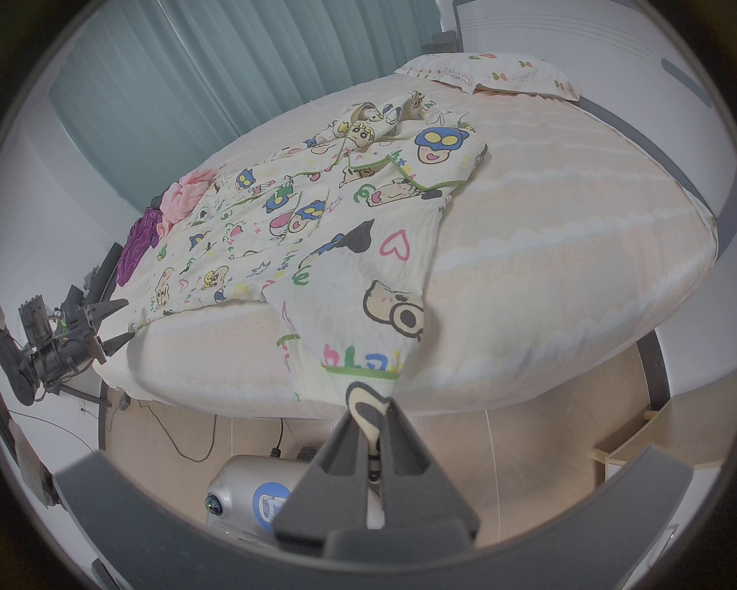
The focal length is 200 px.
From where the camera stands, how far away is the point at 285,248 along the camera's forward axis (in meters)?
0.175

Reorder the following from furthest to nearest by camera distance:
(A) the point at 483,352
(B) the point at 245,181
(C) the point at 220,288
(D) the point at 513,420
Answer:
(D) the point at 513,420
(B) the point at 245,181
(C) the point at 220,288
(A) the point at 483,352

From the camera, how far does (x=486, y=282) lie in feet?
0.386

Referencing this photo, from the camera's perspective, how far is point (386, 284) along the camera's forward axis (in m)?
0.115

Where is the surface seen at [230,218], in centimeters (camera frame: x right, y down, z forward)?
(-20.7, -11.5, 25.1)

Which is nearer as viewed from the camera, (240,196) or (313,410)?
(313,410)

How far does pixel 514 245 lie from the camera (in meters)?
0.122

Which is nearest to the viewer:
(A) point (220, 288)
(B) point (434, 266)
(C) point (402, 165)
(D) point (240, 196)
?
(B) point (434, 266)

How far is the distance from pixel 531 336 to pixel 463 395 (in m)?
0.059

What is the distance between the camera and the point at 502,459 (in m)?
0.327

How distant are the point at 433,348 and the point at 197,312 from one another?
0.787 feet

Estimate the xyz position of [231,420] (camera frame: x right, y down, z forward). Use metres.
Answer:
(-0.477, 0.434, 0.536)

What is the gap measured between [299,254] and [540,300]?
18.0 centimetres

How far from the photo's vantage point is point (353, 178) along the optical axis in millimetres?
199

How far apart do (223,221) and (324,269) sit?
0.262 m

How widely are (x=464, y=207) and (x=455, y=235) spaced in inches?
1.32

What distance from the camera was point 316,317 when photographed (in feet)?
0.335

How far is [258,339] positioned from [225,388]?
6.6cm

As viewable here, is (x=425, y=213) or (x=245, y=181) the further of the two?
(x=245, y=181)

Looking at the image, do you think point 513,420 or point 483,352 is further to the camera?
point 513,420

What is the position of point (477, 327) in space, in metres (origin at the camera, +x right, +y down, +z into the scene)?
(0.066, 0.019, 0.109)

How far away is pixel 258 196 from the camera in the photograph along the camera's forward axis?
0.844 feet

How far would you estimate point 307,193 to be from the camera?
21.5 centimetres
